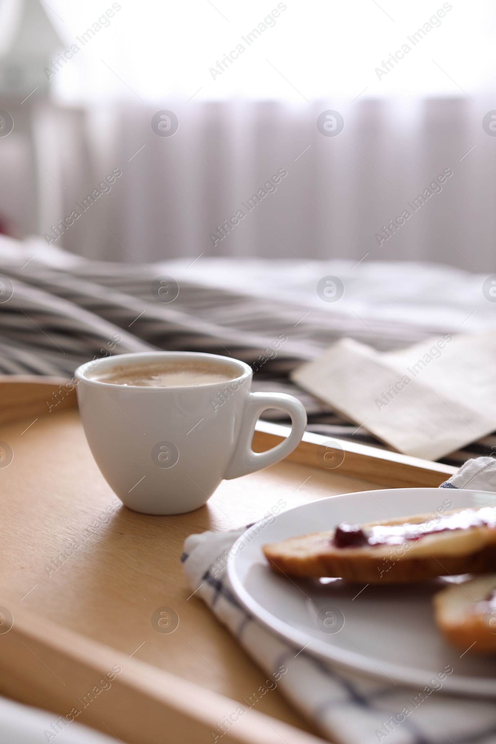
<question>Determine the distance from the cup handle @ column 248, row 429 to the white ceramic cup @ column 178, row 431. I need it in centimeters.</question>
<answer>4.3 cm</answer>
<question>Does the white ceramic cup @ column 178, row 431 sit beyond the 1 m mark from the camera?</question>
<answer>No</answer>
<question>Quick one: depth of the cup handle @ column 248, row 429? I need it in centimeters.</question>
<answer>47.7 cm</answer>
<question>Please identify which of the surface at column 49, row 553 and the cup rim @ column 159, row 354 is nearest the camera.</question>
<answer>The surface at column 49, row 553</answer>
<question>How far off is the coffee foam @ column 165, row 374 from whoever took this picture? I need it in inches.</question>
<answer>19.3 in</answer>
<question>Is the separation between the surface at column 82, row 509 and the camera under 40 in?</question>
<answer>Yes</answer>
